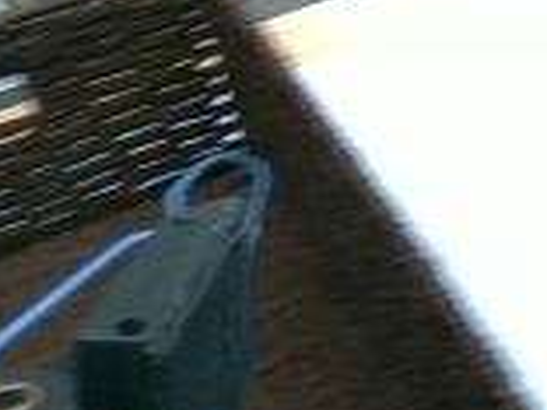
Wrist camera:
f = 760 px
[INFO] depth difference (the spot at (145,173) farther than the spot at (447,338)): 19.9 cm
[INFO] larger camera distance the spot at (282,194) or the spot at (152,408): the spot at (282,194)
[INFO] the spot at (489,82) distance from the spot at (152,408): 39.3 cm
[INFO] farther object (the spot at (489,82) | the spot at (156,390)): the spot at (489,82)
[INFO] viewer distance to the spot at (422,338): 22.0 cm
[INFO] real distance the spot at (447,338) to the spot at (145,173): 23.2 cm
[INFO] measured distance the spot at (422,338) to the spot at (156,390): 16.0 cm
